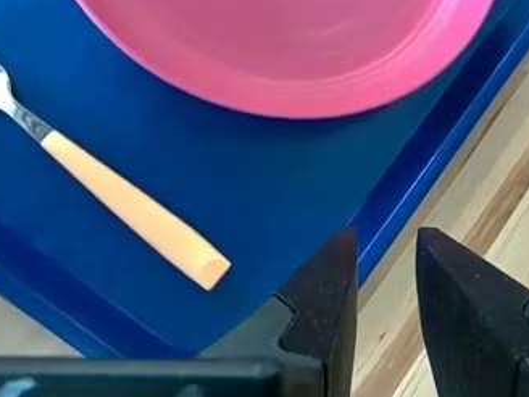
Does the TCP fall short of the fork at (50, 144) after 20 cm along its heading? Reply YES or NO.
NO
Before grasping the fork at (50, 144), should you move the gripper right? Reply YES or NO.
NO
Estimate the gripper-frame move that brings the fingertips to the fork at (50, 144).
left by 15.5 cm, down by 2.3 cm, forward by 14.6 cm
